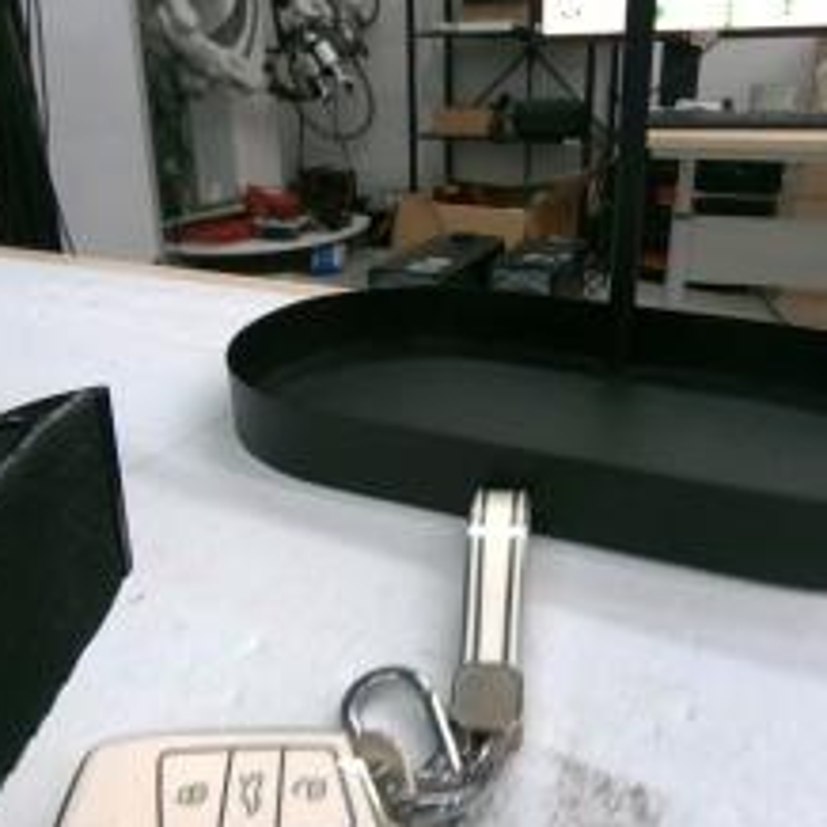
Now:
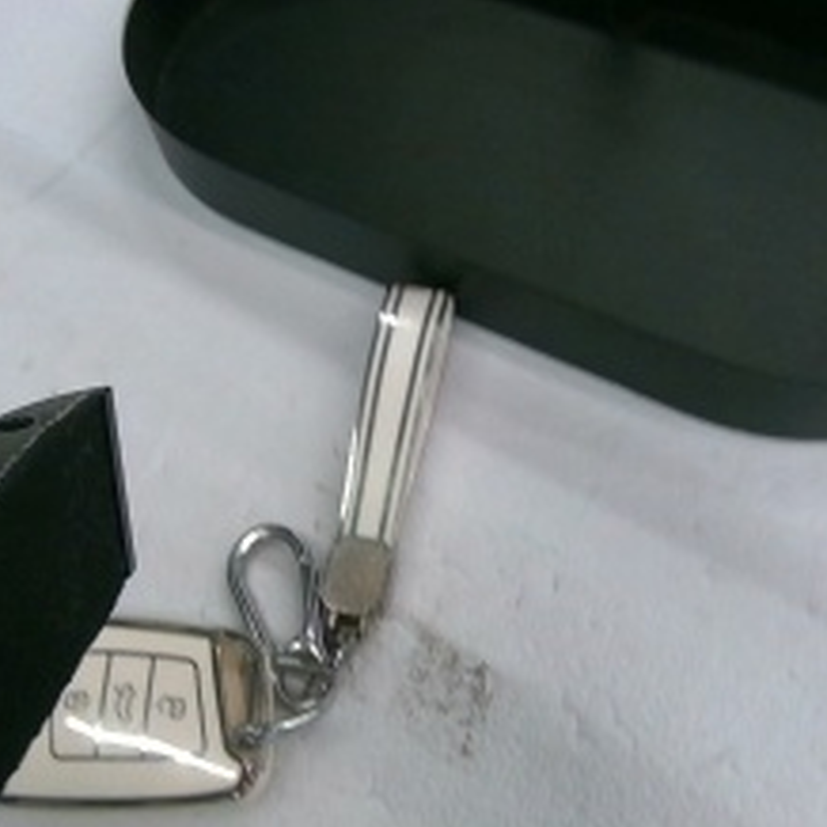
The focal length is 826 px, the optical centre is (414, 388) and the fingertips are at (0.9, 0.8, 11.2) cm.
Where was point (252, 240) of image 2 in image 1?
[331, 494]
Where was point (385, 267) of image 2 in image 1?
[457, 497]
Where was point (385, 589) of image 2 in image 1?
[517, 717]
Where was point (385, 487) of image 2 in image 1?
[502, 630]
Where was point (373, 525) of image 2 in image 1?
[495, 655]
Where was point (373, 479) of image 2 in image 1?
[489, 624]
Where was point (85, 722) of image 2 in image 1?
[204, 813]
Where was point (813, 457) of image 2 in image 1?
out of view
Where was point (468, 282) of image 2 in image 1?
[545, 482]
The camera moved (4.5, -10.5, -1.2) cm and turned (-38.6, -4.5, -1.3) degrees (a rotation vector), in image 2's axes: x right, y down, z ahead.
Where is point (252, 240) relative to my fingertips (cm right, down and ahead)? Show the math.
In image 1: (331, 494)
Lens distortion: small
Corrected for the turn = (331, 494) rotated by (38.6, 4.5, 1.3) degrees = (395, -115)
Shift in y = -115 − 240 = -355 px
Pixels from centre = -115 − 388 = -503 px
Depth = (focal length × move down − pixels from centre × move ahead) ÷ shift = (826 × (-10.5) − (-503) × (-1.2)) ÷ (-355) = (-8673 − 603.6) ÷ (-355) = -9276.6 ÷ (-355) = 26.1 cm
Right of the camera = (x − centre x) × depth ÷ focal length = (252 − 414) × 26.1 ÷ 826 = -5.1 cm
Down from the camera = (y − centre y) × depth ÷ focal length = (240 − 388) × 26.1 ÷ 826 = -4.7 cm
Offset = (right, down, depth) − fingertips = (-5.1, -4.7, 26.1) − (0.9, 0.8, 11.2) = (-6.0, -5.5, 14.9) cm
Is that point where the fingertips would close? no
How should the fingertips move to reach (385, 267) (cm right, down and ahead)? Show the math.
In image 1: (457, 497)
Lens distortion: small
Corrected for the turn = (457, 497) rotated by (38.6, 4.5, 1.3) degrees = (542, -110)
Shift in y = -110 − 267 = -377 px
Pixels from centre = -110 − 388 = -498 px
Depth = (focal length × move down − pixels from centre × move ahead) ÷ shift = (826 × (-10.5) − (-498) × (-1.2)) ÷ (-377) = (-8673 − 597.6) ÷ (-377) = -9270.6 ÷ (-377) = 24.6 cm
Right of the camera = (x − centre x) × depth ÷ focal length = (385 − 414) × 24.6 ÷ 826 = -0.9 cm
Down from the camera = (y − centre y) × depth ÷ focal length = (267 − 388) × 24.6 ÷ 826 = -3.6 cm
Offset = (right, down, depth) − fingertips = (-0.9, -3.6, 24.6) − (0.9, 0.8, 11.2) = (-1.8, -4.4, 13.4) cm
Is that point where the fingertips would close? no
